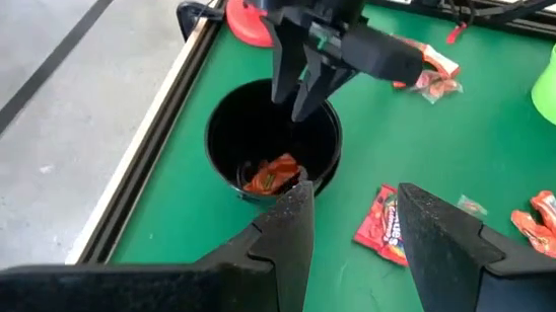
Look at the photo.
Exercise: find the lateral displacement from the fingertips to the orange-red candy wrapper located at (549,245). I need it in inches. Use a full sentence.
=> The lateral shift required before the jaws line up with the orange-red candy wrapper located at (549,245) is 10.9 in to the right.
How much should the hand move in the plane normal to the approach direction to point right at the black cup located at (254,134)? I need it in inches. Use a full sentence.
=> To center the black cup located at (254,134) on the tool axis, the gripper moves 4.4 in to the left and 3.6 in down.
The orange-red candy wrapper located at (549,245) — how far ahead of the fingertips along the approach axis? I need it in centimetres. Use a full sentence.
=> The gripper's remaining advance to be level with the orange-red candy wrapper located at (549,245) is 25.3 cm.
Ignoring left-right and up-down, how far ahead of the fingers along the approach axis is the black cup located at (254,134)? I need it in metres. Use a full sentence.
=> Moving straight along its axis, the tool tip reaches the level of the black cup located at (254,134) after 0.327 m.
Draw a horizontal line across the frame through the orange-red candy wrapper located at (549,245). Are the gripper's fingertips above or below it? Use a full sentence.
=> In the frame, the gripper's fingertips are above the orange-red candy wrapper located at (549,245).
